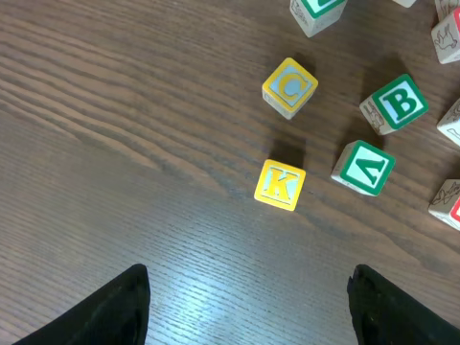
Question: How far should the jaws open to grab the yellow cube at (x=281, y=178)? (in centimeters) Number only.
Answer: 3.0

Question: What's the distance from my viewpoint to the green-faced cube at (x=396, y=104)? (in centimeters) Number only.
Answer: 21.5

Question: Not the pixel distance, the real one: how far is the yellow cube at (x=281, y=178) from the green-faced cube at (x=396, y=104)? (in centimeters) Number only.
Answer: 9.5

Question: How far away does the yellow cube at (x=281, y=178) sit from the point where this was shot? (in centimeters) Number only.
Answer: 21.9

